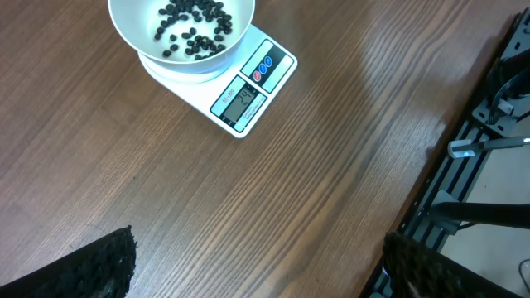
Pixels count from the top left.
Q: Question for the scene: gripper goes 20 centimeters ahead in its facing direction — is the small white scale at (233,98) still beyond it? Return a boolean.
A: true
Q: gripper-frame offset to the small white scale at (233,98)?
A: left: 4.6 centimeters, then down: 2.9 centimeters, then forward: 30.1 centimeters
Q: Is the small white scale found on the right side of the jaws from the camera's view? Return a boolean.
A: false
